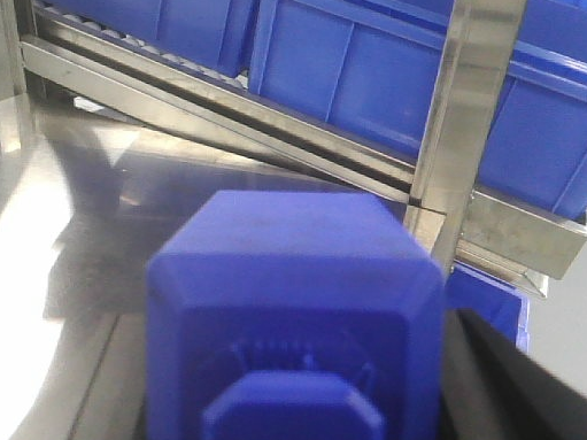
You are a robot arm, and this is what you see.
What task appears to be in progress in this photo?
A gripper appears to be moving near a metal rack, possibly to pick or place something.
Checking: how far is the spot at pixel (x=332, y=313) from my camera right now? Answer in a sentence.
The distance between the lens and the spot at pixel (x=332, y=313) is 7.6 cm.
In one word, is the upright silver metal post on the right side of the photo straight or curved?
Straight
Is the spot at pixel (x=70, y=310) at a shallower depth than the shelf at pixel (x=264, y=133)? Write 1 for yes and 0 for no.
1
What is the direct line distance between the spot at pixel (x=15, y=2) and the shelf at pixel (x=264, y=133)? Answer in a sentence.
Between the spot at pixel (x=15, y=2) and the shelf at pixel (x=264, y=133), the distance is 37.6 cm.
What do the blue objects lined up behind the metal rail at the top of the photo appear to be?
Plastic storage bins
